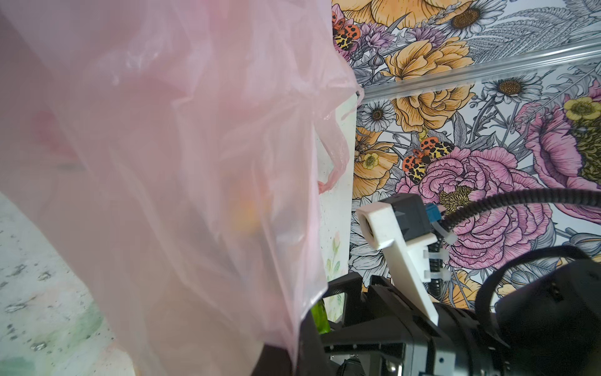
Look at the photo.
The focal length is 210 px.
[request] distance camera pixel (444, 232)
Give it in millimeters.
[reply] About 171 mm.
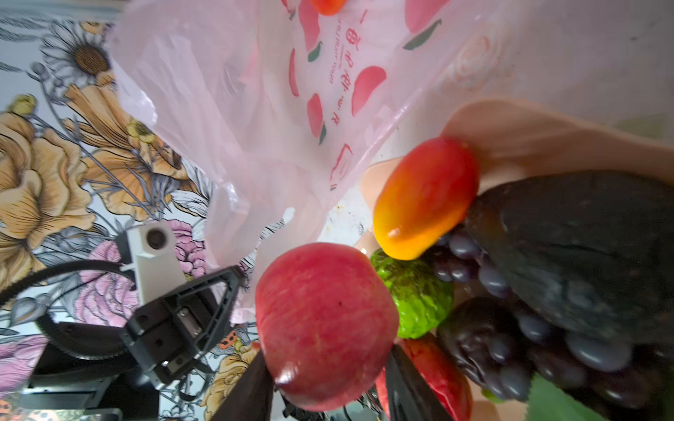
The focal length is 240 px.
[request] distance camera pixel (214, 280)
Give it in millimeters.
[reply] About 216 mm.
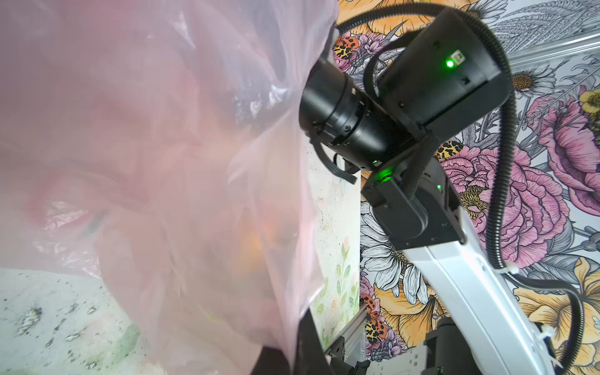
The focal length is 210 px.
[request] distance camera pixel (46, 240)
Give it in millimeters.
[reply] About 162 mm.
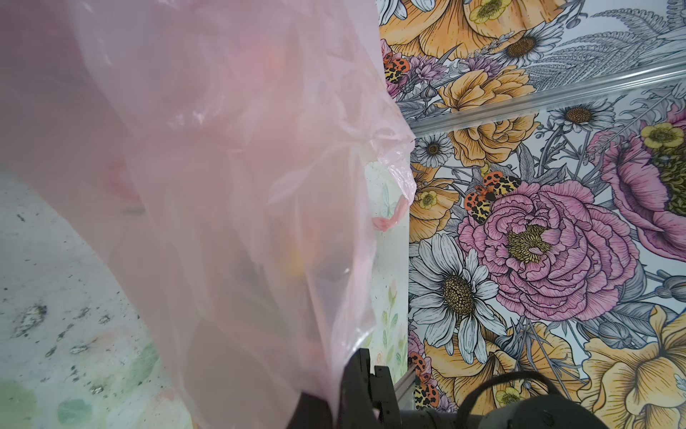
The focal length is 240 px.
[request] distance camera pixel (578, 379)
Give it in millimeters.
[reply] About 559 mm.
